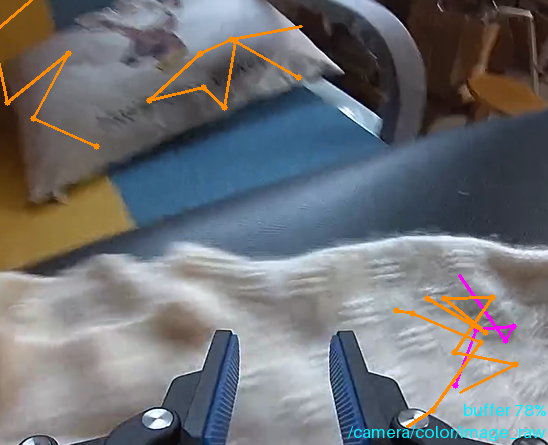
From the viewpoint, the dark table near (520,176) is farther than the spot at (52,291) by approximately 8.4 cm.
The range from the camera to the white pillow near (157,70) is 55.8 cm.
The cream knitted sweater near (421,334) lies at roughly 16.4 cm from the camera.
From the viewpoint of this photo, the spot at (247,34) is 61.3 cm away.
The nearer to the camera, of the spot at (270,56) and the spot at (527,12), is the spot at (270,56).
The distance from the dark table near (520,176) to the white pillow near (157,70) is 50.1 cm.
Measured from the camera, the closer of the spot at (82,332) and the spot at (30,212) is the spot at (82,332).
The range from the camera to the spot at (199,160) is 56.0 cm.
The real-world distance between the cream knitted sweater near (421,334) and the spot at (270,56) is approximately 56.4 cm.
